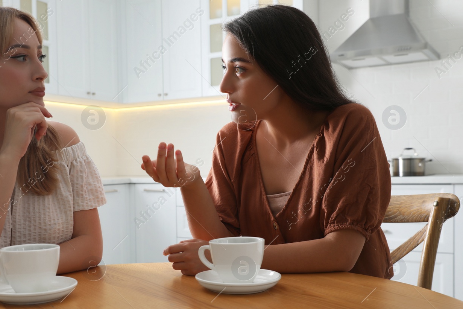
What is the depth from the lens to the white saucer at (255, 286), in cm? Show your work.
Edges: (196, 279), (281, 277)
Real size across the line of sight ≈ 14.2 cm
Size in pixels = √((281 − 196)² + (279 − 277)²) = 85 px
Focal length ≈ 470 px
Distance from the camera = focal length × real size / size in pixels = 470 × 14.2 / 85 = 78.5 cm
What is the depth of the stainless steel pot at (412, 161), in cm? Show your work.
Edges: (388, 161), (432, 160)
Real size across the line of sight ≈ 27.3 cm
Size in pixels = √((432 − 388)² + (161 − 160)²) = 44 px
Distance from the camera = focal length × real size / size in pixels = 470 × 27.3 / 44 = 291.6 cm
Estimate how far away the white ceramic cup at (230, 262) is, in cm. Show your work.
Edges: (198, 256), (263, 256)
Real size across the line of sight ≈ 11.2 cm
Size in pixels = 263 − 198 = 65 px
Distance from the camera = focal length × real size / size in pixels = 470 × 11.2 / 65 = 81.0 cm
